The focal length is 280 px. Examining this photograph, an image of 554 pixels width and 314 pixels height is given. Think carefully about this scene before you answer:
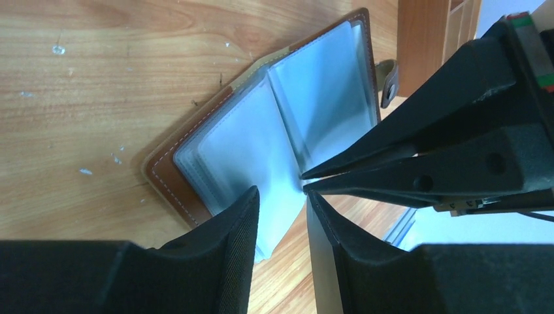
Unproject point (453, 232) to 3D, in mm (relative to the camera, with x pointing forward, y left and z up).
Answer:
(603, -369, -157)

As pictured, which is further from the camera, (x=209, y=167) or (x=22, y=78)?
(x=209, y=167)

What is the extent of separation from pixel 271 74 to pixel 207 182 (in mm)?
65

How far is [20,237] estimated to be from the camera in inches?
3.48

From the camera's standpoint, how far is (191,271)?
1.86 inches

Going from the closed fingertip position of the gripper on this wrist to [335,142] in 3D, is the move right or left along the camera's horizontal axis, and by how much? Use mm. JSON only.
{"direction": "right", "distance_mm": 38}

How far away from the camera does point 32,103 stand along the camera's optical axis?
0.276 ft

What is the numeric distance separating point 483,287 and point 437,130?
0.112 metres

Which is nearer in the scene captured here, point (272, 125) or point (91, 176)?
point (91, 176)

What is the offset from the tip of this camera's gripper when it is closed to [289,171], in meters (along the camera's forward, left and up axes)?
(0.025, -0.005, 0.012)

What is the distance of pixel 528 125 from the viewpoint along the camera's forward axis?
0.297 ft

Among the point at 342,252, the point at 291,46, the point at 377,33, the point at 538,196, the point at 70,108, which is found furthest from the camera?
the point at 377,33

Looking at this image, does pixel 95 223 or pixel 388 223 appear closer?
pixel 95 223

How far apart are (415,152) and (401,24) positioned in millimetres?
230

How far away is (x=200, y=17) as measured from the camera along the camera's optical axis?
0.122 m

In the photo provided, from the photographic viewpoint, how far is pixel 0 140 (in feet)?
0.264

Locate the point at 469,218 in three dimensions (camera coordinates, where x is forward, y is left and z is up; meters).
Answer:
(0.577, -0.387, -0.120)

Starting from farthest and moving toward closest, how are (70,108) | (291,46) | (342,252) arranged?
(291,46) > (70,108) > (342,252)

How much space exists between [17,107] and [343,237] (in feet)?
0.339

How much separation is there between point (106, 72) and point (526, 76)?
5.68 inches

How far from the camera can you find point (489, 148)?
9.7 cm

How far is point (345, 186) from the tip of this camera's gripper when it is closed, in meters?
0.037

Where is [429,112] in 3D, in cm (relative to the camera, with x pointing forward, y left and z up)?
(12.1, -6.4, 2.1)

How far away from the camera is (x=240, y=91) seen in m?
0.139

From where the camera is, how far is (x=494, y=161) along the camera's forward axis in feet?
0.320

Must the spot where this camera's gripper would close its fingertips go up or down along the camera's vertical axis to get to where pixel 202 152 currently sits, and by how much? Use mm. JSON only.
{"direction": "up", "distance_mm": 22}
